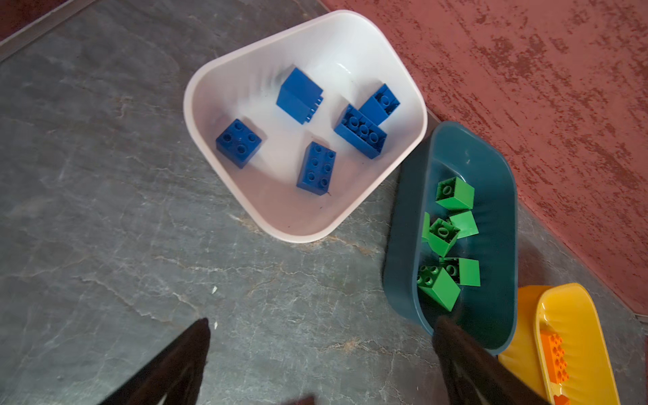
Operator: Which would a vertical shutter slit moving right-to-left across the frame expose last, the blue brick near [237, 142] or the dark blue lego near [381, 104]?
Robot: the blue brick
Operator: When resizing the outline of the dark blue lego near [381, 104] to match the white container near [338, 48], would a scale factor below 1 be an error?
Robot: yes
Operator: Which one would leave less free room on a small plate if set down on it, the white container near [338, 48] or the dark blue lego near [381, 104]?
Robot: the white container
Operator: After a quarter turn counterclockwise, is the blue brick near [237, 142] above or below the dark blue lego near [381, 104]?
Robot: below
